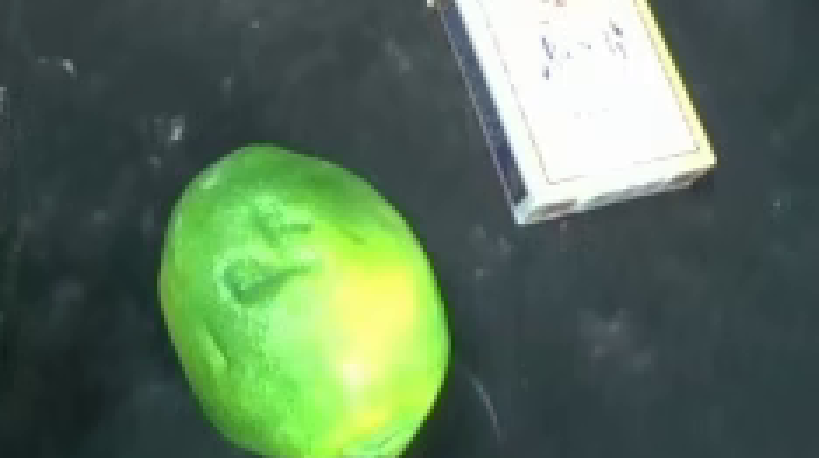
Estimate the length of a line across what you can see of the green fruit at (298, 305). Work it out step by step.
True size ≈ 6.6 cm
Edges: (159, 305), (442, 305)
Size in pixels = 442 - 159 = 283 px
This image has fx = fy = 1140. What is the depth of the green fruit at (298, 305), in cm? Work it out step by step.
Depth = focal length * true size / size in pixels = 1140 * 6.6 / 283 = 26.6 cm
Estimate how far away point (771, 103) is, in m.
0.38
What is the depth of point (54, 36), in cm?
32.6
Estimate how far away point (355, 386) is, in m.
0.25
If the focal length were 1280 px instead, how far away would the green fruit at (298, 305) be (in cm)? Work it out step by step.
Depth = focal length * true size / size in pixels = 1280 * 6.6 / 283 = 29.9 cm
